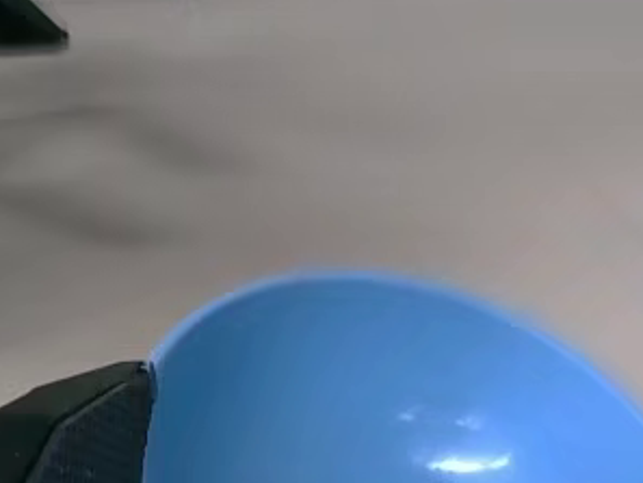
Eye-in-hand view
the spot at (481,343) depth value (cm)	24.0
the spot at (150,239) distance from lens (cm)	33.3
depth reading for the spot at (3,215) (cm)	33.1
